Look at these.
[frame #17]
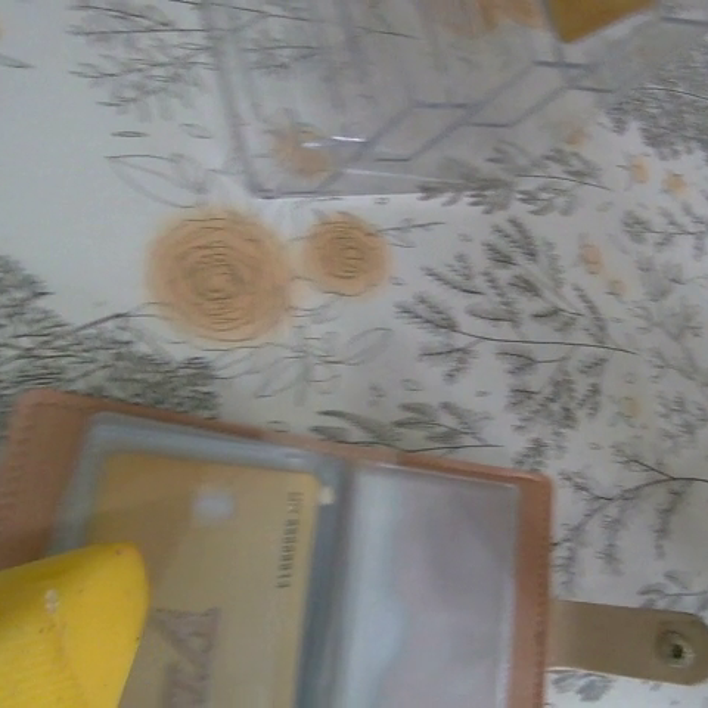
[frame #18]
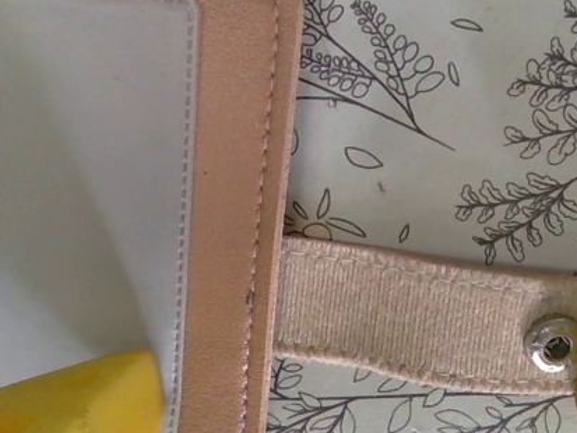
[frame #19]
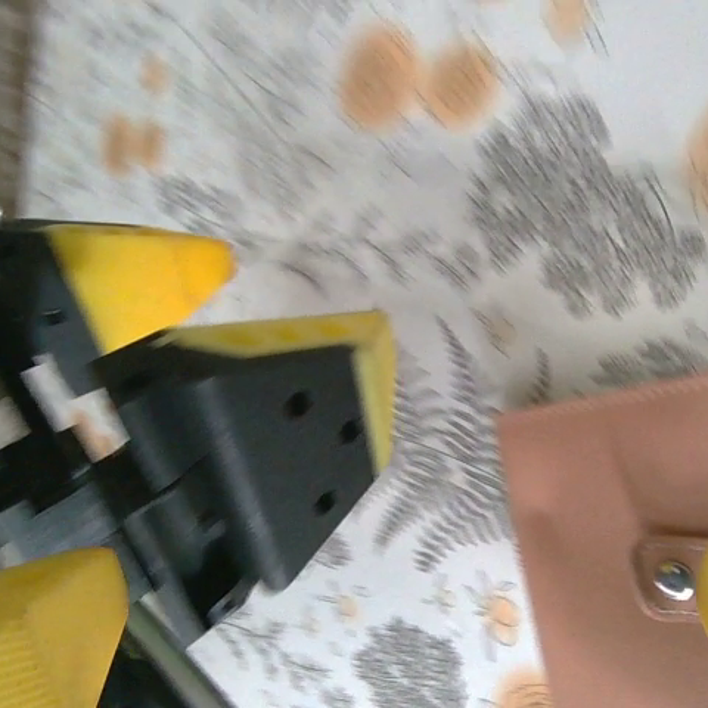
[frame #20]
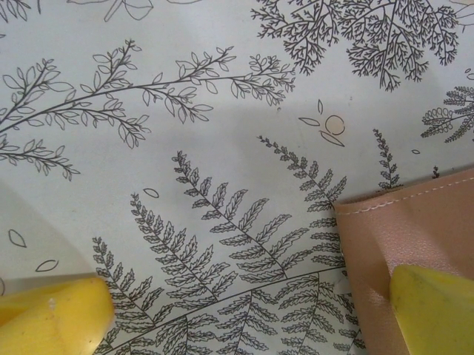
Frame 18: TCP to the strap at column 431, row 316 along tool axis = 0.005 metres
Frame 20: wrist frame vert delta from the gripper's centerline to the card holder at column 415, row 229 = up by 0.014 metres
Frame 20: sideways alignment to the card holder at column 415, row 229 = right by 0.057 metres
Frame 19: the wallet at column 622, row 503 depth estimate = 0.161 metres
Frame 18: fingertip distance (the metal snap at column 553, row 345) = 0.032 metres
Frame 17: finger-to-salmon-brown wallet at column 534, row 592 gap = 0.119 metres
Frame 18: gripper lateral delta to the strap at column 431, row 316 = right by 0.010 metres
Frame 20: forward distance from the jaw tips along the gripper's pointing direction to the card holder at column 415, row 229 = 0.009 metres
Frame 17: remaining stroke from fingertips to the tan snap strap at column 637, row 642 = 0.056 metres
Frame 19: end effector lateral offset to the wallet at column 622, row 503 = right by 0.060 metres
